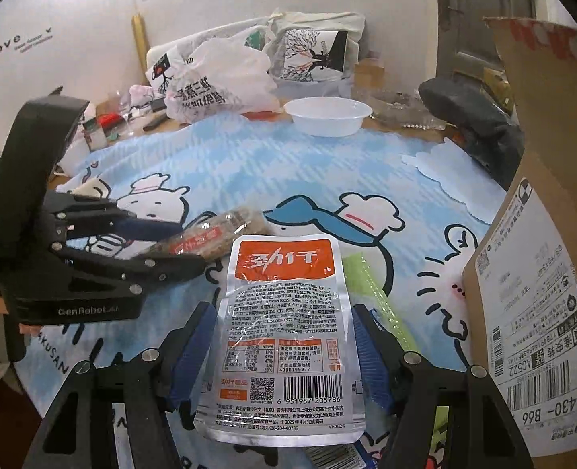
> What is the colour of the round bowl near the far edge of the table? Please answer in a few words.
The bowl is white.
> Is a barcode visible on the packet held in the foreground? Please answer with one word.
Yes
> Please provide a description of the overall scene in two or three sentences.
A black gripper holds a printed packet upright above a table covered with a cloth bearing cartoon characters. Other packets lie on the cloth, a cardboard box stands at the right, and another black mechanical gripper or arm is visible at the left. Plastic bags, a bowl and assorted items are gathered at the far side of the table.
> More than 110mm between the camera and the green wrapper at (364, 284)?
Yes.
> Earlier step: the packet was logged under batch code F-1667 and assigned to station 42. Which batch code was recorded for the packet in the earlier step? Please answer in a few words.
Batch code F-1667.
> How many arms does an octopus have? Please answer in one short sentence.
An octopus has eight arms.
